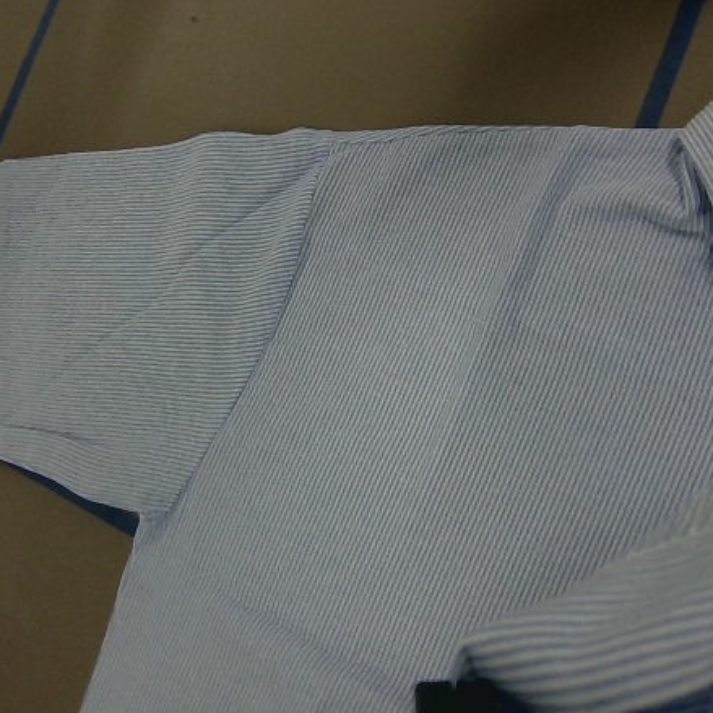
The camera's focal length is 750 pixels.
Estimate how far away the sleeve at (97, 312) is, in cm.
44.0
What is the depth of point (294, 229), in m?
0.394
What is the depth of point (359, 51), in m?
0.404
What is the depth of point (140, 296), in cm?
42.1
